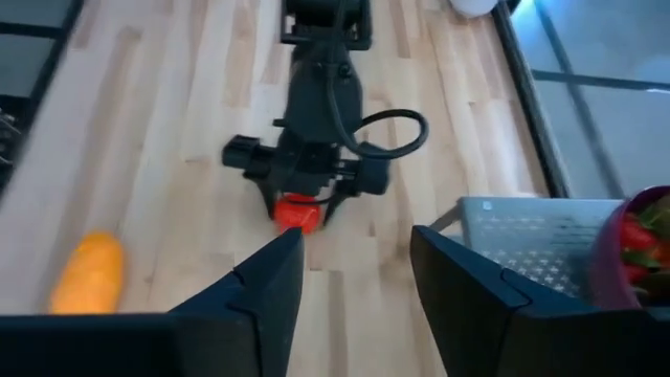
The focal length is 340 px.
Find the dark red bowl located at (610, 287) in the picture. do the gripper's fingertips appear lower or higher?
In the picture, the gripper's fingertips appear higher than the dark red bowl located at (610, 287).
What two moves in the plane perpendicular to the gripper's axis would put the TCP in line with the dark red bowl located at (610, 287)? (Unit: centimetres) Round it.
Shift 19 cm right and 10 cm down.
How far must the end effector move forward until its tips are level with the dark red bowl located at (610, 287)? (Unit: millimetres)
That'd be 113 mm.
